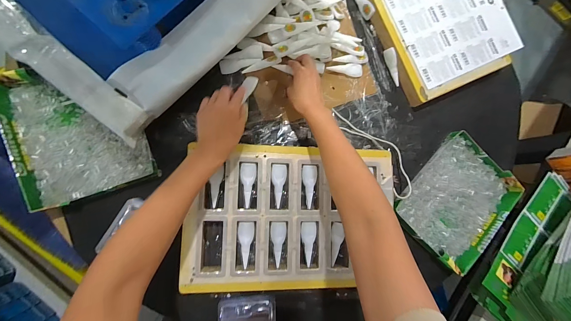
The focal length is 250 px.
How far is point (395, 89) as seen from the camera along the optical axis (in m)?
0.592

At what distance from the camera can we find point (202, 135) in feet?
1.323

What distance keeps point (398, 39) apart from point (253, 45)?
1.062 ft

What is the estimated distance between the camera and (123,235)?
12.10 inches

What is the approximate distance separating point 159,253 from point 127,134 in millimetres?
223

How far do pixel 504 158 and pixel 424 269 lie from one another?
1.071 feet

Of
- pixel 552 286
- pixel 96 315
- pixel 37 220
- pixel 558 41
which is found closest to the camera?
pixel 96 315

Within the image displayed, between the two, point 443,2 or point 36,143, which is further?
point 443,2

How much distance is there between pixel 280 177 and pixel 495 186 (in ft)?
1.694

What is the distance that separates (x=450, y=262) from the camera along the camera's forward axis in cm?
54.2

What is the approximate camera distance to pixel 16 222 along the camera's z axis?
0.595 m

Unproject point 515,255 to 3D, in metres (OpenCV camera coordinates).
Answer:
(0.484, 0.201, 0.531)

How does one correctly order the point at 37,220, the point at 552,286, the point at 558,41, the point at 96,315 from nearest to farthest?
the point at 96,315 → the point at 552,286 → the point at 37,220 → the point at 558,41

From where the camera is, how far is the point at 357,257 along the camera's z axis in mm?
327

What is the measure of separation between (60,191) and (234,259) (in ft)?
1.126

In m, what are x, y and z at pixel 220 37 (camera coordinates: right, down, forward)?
(-0.121, -0.229, 0.468)

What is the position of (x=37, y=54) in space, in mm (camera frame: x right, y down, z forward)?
(-403, -172, 409)

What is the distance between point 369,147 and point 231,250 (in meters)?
0.363

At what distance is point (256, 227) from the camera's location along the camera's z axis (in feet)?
1.589

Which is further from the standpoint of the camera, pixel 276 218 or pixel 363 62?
pixel 363 62

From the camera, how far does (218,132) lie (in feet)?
1.315

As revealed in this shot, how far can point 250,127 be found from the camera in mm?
535

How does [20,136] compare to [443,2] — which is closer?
[20,136]
